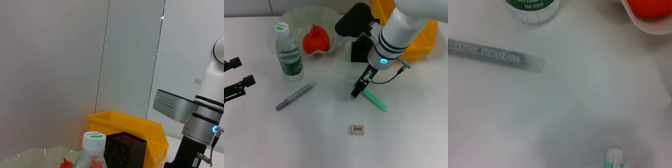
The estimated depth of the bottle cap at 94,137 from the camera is 11.3 in.
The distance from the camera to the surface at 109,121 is 29.4 in.
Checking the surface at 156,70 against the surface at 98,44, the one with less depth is the surface at 98,44.
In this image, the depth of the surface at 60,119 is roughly 23.0 in.
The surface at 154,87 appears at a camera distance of 40.4 in.
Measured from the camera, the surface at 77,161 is 11.3 in away.
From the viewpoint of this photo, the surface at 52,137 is 22.5 in away.
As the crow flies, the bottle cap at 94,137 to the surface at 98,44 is 16.5 in.
